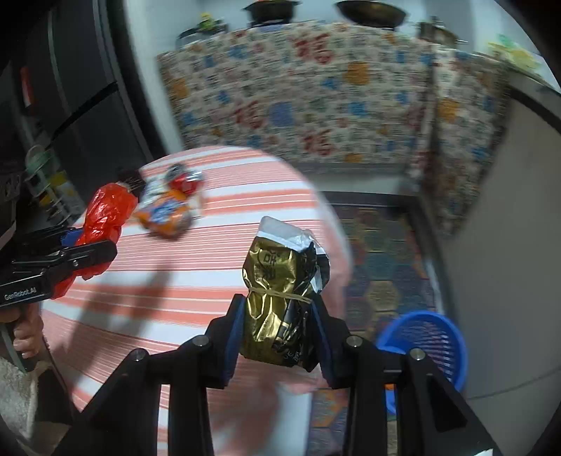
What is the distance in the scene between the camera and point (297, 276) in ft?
0.388

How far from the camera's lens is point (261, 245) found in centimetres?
12.7

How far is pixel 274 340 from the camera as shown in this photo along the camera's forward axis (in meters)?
0.098

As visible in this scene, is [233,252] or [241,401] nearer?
[241,401]

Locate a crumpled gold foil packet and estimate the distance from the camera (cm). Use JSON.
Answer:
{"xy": [281, 298], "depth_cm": 11.0}

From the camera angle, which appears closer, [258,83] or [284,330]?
[284,330]

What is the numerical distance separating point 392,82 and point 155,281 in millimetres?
891

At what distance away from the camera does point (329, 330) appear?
0.084 m

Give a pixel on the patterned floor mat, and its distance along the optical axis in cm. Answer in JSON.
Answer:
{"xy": [382, 253], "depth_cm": 86.5}

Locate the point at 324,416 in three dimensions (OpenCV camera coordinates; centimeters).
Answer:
(15.5, 56.0, 51.8)

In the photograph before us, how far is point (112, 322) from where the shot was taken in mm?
251

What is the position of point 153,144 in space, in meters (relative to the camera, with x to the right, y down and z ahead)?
(-0.540, -0.428, 0.772)

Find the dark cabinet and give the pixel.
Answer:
[70,105]

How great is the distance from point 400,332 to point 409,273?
367 mm

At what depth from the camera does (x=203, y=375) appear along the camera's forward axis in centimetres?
6.2

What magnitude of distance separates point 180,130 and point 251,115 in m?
0.325

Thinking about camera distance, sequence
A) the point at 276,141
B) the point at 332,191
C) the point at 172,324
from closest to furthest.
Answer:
the point at 172,324
the point at 276,141
the point at 332,191

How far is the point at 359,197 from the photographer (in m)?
1.010

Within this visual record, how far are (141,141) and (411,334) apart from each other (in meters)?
1.264

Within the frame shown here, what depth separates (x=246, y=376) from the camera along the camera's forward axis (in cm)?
21.9
